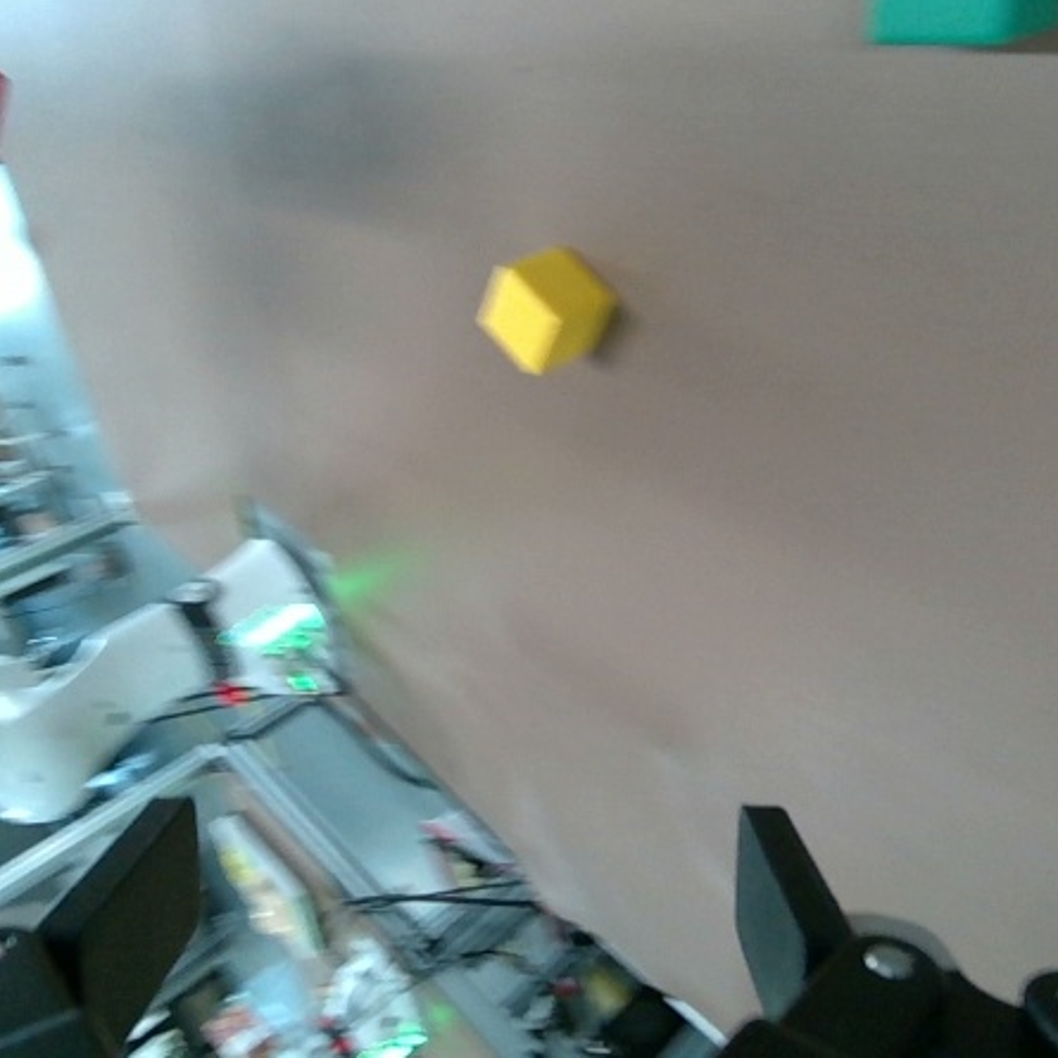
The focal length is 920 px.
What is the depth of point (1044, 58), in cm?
33.5
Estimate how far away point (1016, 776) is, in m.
0.476
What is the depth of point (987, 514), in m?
0.427
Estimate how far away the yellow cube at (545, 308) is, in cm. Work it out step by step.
Actual span ~ 7.1 cm
Opposite edges: (501, 349), (589, 268)
Apparent span = sqrt((589 - 501)**2 + (349 - 268)**2) = 120 px
Depth = focal length * actual span / apparent span = 920 * 7.1 / 120 = 54.4 cm
